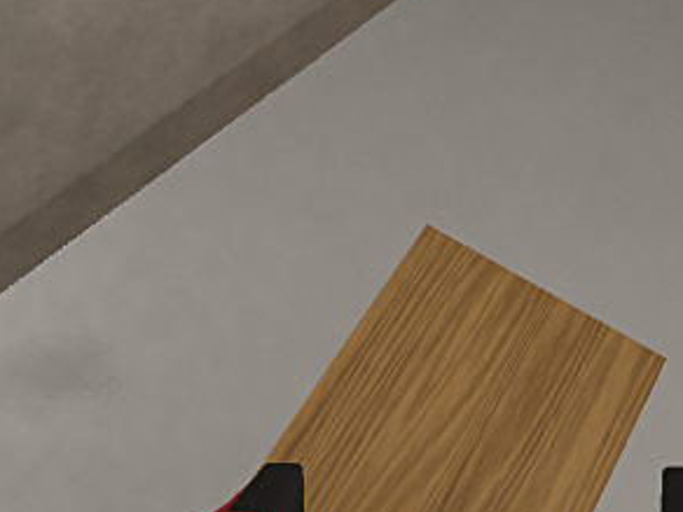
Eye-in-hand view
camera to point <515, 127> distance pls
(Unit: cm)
Estimated at 57.8 cm.
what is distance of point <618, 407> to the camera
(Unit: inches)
Estimated at 18.6 in.
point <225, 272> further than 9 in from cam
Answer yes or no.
Yes
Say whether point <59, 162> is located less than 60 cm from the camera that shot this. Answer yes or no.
No
